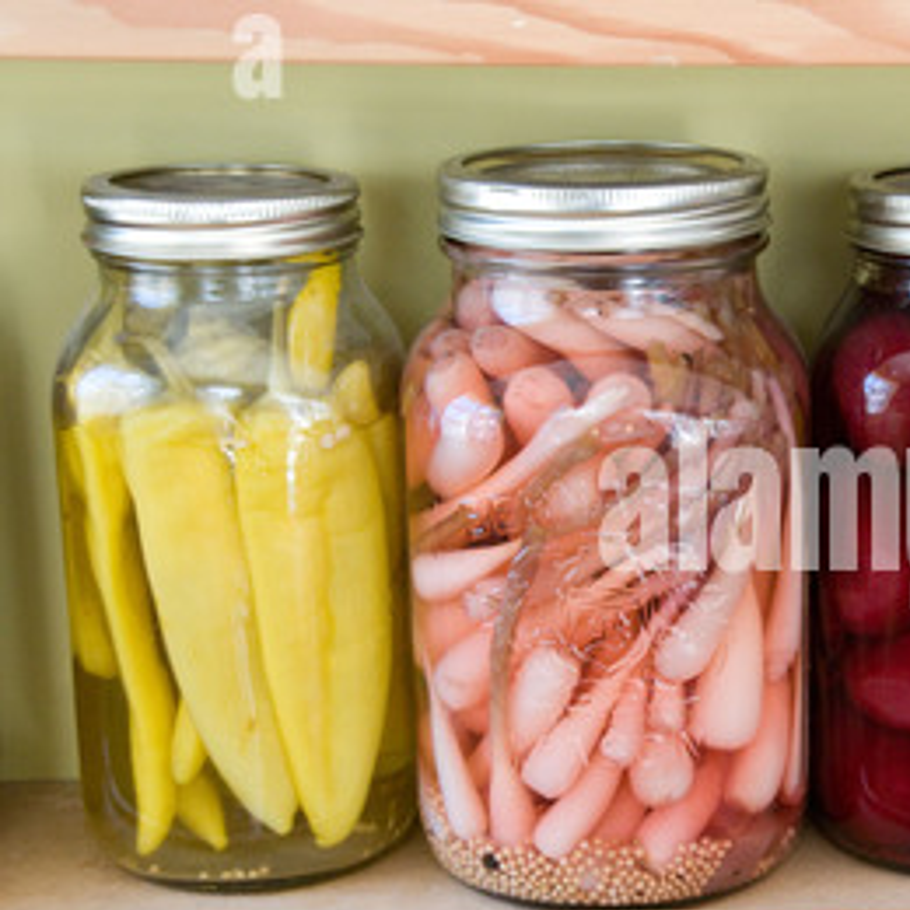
A straight line from the jar with yellow peppers located at column 232, row 530 to the glass mason jar located at column 603, row 530 would be 9.8 centimeters long.
The distance from the camera to the glass mason jar located at column 603, row 530 is 79.0 centimeters.
The estimated depth of the pickled yellow pepper located at column 320, row 568 from the camera is 81.3 centimeters.
The z-distance from the camera to the jar with yellow peppers located at column 232, row 530 is 80.2 centimeters.
Relative to the camera, the spot at pixel column 145, row 369 sits at a depth of 80.1 centimeters.
